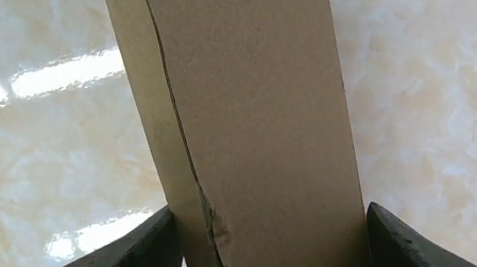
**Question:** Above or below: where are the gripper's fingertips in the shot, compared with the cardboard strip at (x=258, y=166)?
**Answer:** below

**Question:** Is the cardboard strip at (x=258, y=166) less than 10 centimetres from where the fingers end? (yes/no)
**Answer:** yes

